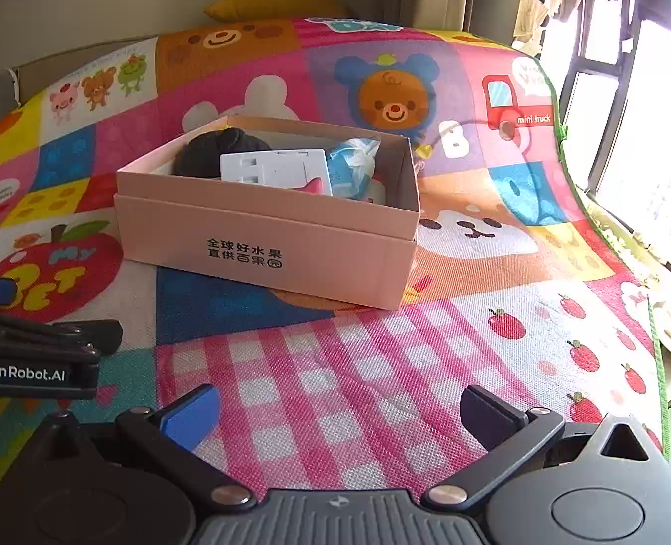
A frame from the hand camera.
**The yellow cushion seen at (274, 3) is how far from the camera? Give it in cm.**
Somewhere near 80.1 cm.

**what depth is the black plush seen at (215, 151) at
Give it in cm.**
I'd estimate 26.3 cm.

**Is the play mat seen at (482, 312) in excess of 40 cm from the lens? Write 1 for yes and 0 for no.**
0

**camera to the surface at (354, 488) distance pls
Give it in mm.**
The depth is 133 mm.

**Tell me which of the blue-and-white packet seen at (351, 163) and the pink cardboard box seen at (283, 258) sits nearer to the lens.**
The pink cardboard box is closer.

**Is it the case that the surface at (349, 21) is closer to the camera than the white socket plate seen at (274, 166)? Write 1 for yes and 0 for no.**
0

